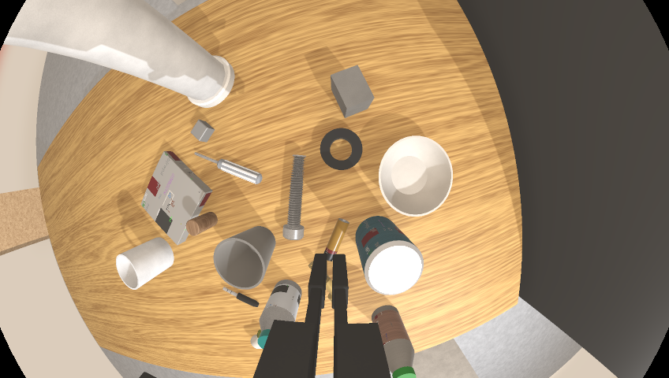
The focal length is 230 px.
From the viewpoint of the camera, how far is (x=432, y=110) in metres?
0.318

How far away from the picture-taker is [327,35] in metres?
0.305

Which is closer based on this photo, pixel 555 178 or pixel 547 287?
pixel 555 178

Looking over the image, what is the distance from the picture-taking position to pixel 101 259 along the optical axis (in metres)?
0.355

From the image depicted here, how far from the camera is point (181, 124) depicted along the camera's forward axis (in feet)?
1.052

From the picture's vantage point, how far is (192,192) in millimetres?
307

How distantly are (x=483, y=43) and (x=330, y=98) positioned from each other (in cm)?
34.9

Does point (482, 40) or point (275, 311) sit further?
point (482, 40)

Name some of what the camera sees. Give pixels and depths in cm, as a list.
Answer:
- block [351, 90]: 25.9 cm
- bowl [415, 176]: 32.6 cm
- can [387, 256]: 21.7 cm
- battery [336, 238]: 32.2 cm
- cup [243, 258]: 30.8 cm
- bottle [279, 307]: 26.9 cm

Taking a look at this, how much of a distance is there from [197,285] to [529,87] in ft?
2.326

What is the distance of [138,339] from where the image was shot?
383 mm

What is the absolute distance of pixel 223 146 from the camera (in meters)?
0.325

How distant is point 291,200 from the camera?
31.1cm

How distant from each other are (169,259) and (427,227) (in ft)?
1.534

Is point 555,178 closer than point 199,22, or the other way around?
point 555,178

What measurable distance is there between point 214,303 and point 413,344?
0.408 meters

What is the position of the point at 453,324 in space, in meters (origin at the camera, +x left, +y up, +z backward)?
(-0.246, -0.282, -0.362)

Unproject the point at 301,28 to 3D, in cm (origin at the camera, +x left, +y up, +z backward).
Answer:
(5.4, 26.5, -30.4)
